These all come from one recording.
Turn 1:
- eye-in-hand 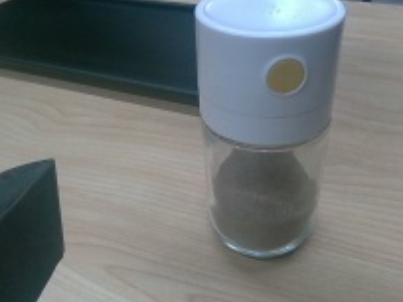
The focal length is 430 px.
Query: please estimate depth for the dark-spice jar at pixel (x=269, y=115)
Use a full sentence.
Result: The estimated depth of the dark-spice jar at pixel (x=269, y=115) from the camera is 0.192 meters.
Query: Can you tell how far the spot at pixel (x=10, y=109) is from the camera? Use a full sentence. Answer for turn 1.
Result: The camera sees the spot at pixel (x=10, y=109) at a depth of 0.412 meters.
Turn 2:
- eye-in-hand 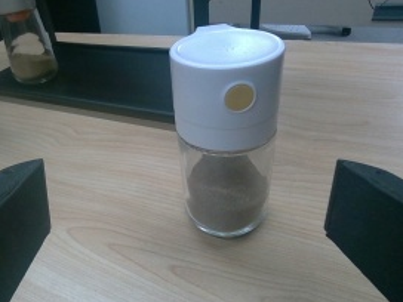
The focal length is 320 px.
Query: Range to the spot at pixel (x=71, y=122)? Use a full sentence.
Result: The spot at pixel (x=71, y=122) appears at a camera distance of 0.414 meters.
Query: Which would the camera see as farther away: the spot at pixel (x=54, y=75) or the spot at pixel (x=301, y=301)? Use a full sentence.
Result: Of the spot at pixel (x=54, y=75) and the spot at pixel (x=301, y=301), the one farther from the camera is the spot at pixel (x=54, y=75).
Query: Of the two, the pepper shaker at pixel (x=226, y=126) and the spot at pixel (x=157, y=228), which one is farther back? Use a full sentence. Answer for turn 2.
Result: Depth comparison of the pepper shaker at pixel (x=226, y=126) and the spot at pixel (x=157, y=228): the farther is the spot at pixel (x=157, y=228).
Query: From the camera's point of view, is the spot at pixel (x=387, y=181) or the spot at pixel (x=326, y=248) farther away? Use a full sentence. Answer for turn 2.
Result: Between the spot at pixel (x=326, y=248) and the spot at pixel (x=387, y=181), the more distant from the lens is the spot at pixel (x=326, y=248).
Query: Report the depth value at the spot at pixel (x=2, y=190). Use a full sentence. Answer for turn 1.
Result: Along the camera's viewing axis, the spot at pixel (x=2, y=190) is 0.078 meters out.
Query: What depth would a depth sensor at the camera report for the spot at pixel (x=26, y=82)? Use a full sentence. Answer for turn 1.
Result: Seen from the camera, the spot at pixel (x=26, y=82) lies at a depth of 0.455 meters.
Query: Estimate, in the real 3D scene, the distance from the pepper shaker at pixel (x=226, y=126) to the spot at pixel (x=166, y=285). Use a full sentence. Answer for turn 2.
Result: The straight-line distance between the pepper shaker at pixel (x=226, y=126) and the spot at pixel (x=166, y=285) is 0.120 meters.
